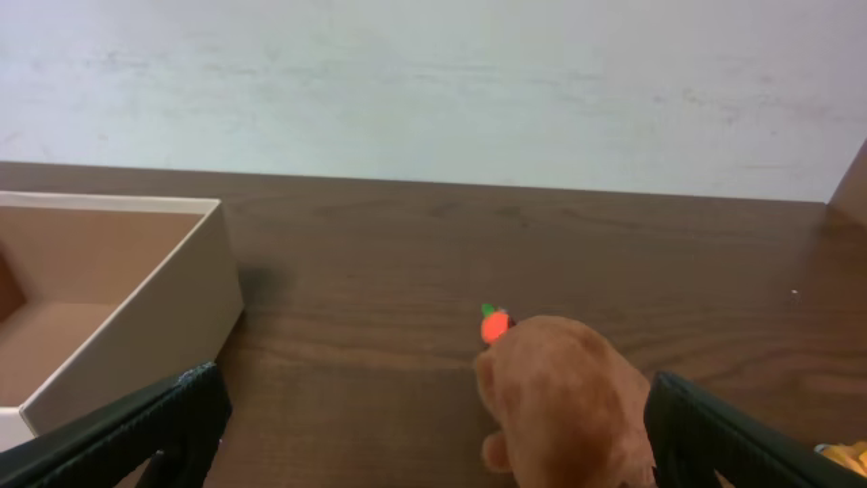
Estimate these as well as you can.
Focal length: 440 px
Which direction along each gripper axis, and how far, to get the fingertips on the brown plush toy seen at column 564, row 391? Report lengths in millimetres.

The gripper should go 65 millimetres right, 83 millimetres down and 92 millimetres forward.

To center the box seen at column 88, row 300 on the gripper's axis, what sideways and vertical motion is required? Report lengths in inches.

The in-plane displacement from the gripper axis to the box seen at column 88, row 300 amounts to 11.1 inches left and 4.7 inches down.

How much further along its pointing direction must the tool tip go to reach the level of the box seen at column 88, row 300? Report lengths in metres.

0.231 metres from the fingertips.

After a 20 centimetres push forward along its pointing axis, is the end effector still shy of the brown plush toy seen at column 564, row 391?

no

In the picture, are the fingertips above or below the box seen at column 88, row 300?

In the picture, the fingertips are below the box seen at column 88, row 300.

